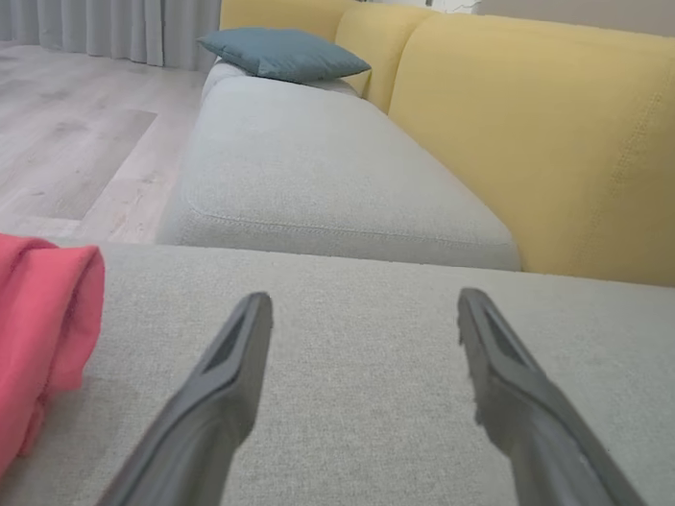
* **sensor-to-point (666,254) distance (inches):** 28
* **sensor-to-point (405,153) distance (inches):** 41
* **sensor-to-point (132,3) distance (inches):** 127
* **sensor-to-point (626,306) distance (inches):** 20
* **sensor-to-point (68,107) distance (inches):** 83
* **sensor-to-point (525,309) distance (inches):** 18
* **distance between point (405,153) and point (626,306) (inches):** 24
